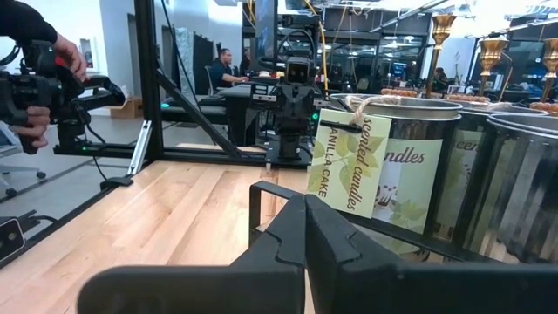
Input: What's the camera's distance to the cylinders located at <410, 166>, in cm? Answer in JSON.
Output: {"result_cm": 14}
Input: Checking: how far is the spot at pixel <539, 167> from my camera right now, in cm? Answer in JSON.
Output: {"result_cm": 11}
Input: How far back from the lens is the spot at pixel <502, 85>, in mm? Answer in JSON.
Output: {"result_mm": 3384}
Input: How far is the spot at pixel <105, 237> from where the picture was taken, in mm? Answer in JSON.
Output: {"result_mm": 423}
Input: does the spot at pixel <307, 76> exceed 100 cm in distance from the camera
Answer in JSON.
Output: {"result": false}
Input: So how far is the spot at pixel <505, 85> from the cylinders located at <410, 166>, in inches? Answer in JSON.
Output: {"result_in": 169}
